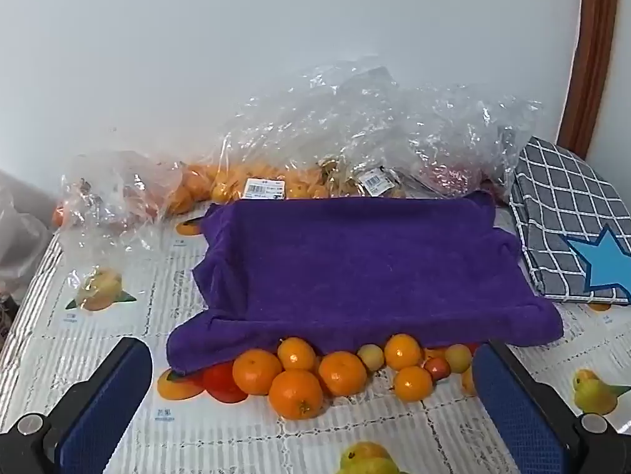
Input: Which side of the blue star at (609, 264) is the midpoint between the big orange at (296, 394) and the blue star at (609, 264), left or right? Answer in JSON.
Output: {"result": "left"}
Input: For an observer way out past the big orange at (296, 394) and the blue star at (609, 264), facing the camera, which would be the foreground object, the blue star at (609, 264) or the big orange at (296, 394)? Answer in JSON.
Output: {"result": "the blue star"}
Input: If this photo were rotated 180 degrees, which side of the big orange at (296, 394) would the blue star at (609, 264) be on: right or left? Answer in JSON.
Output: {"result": "left"}
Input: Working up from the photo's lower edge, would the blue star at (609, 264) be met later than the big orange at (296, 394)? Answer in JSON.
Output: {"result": "yes"}
